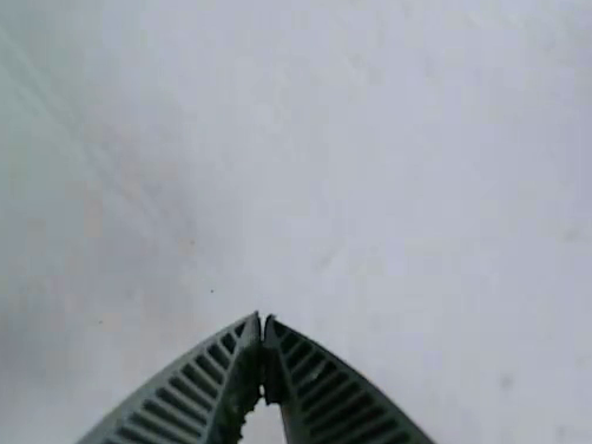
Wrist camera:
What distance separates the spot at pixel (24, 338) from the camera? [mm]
Approximately 159 mm.
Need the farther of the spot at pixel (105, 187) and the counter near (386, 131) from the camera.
The counter near (386, 131).
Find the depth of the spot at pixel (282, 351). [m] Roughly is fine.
Approximately 0.11 m.
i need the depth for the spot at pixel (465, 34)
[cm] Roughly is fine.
Approximately 26 cm.
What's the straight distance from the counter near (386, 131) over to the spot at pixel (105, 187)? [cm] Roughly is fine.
Approximately 11 cm.
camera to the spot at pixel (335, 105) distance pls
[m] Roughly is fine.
Approximately 0.22 m.
